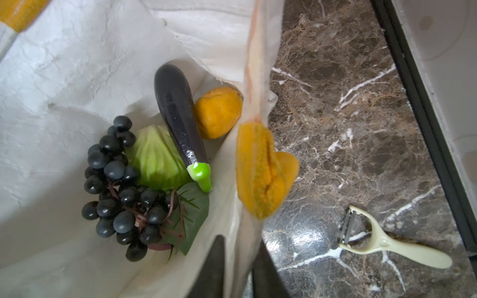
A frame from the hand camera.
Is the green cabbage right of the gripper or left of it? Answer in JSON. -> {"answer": "left"}
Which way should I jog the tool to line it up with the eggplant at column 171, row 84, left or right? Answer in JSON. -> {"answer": "left"}
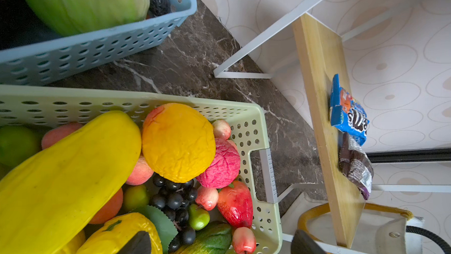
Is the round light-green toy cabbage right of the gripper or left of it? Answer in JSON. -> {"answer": "left"}
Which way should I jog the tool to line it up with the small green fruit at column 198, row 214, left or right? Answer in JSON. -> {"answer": "left"}
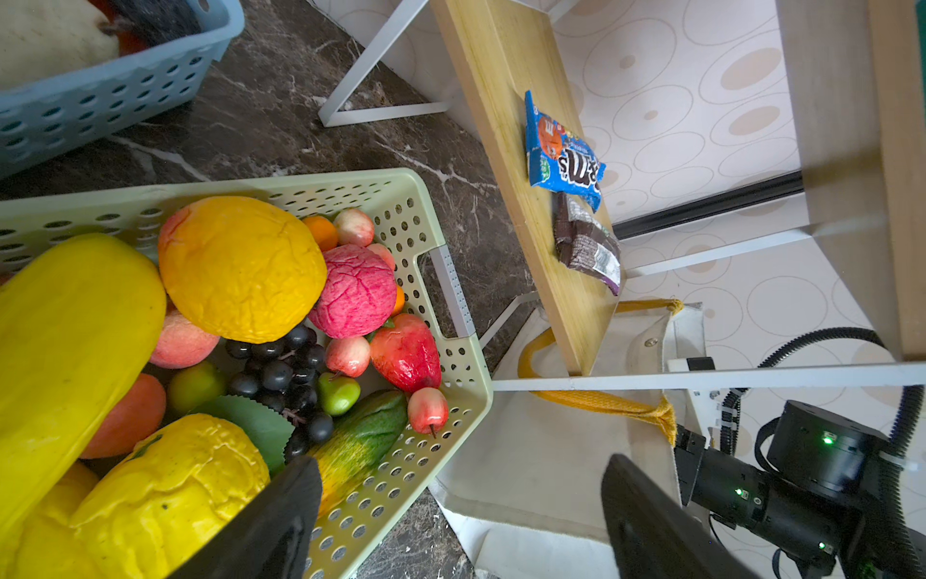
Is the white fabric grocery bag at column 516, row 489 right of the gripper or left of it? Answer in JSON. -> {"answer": "right"}
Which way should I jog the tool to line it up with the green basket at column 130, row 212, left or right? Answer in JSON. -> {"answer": "left"}
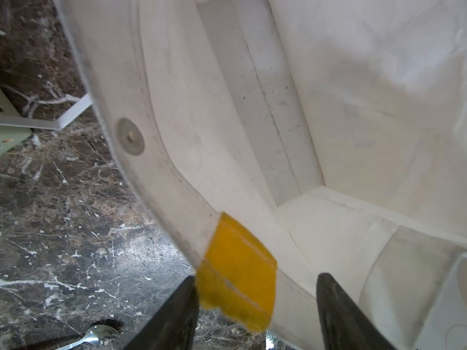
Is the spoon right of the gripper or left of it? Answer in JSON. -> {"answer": "left"}
